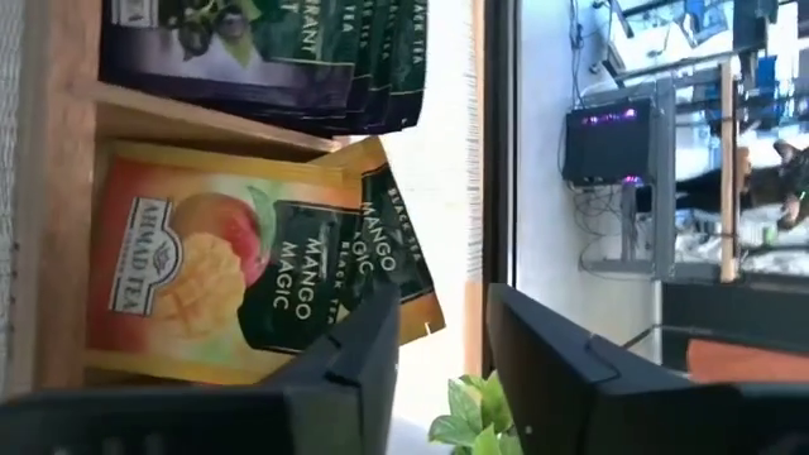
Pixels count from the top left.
shift to point the gripper at the orange mango tea sachet located at x=240, y=285	left by 0.058 metres, then up by 0.002 metres
the orange mango tea sachet located at x=240, y=285 camera distance	0.112 metres
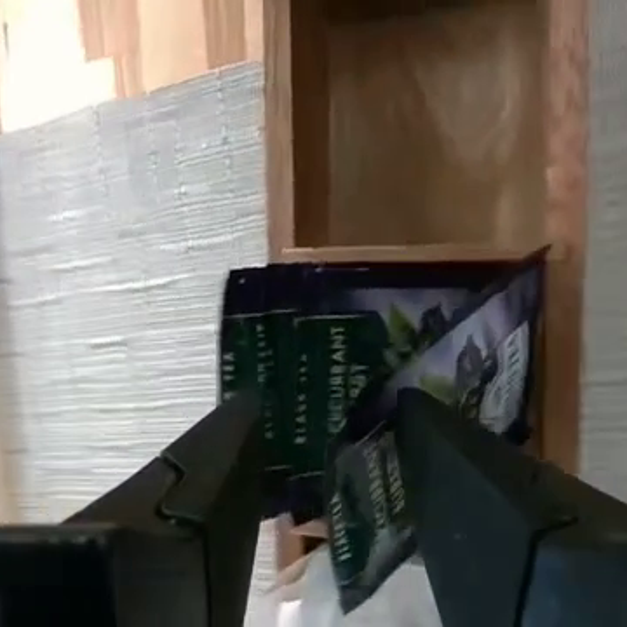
shift to point the gripper at the wooden tray located at x=427, y=157	right by 0.033 metres, then up by 0.043 metres
the wooden tray located at x=427, y=157 camera distance	0.179 metres
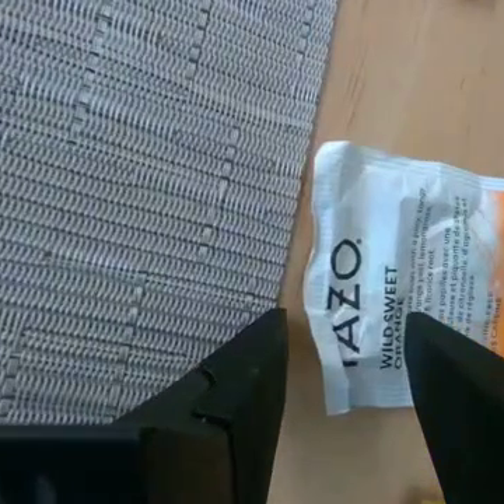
shift to point the gripper at the white-and-orange square tea sachet located at x=429, y=293	right by 0.021 metres, then up by 0.005 metres
the white-and-orange square tea sachet located at x=429, y=293 camera distance	0.121 metres
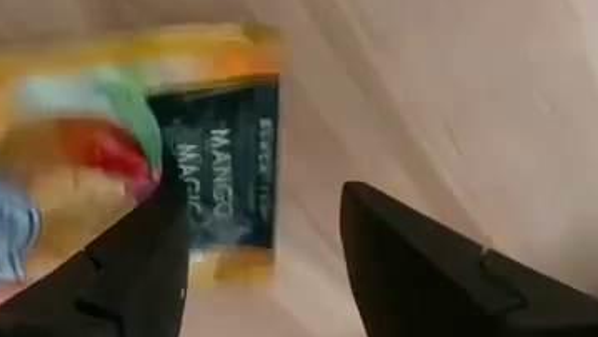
shift to point the gripper at the orange mango sachet located at x=55, y=165	left by 0.043 metres, then up by 0.010 metres
the orange mango sachet located at x=55, y=165 camera distance	0.102 metres
